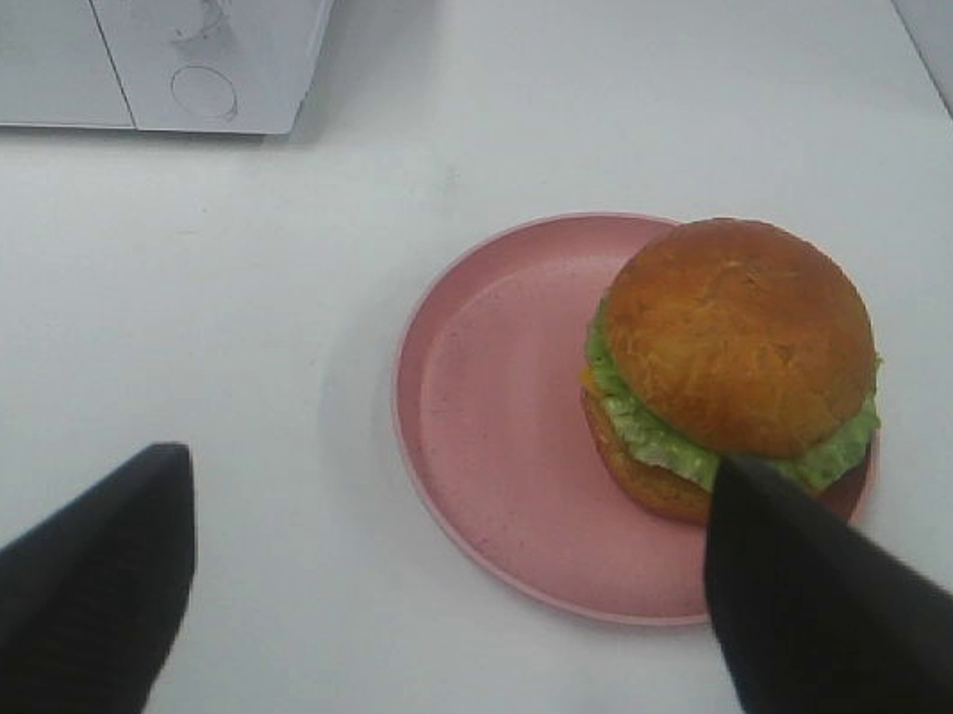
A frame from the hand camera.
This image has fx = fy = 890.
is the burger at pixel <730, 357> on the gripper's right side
yes

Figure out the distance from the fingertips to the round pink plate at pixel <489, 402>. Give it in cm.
The gap is 29.0 cm.

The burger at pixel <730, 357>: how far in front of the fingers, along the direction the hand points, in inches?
7.1 in from the fingertips.

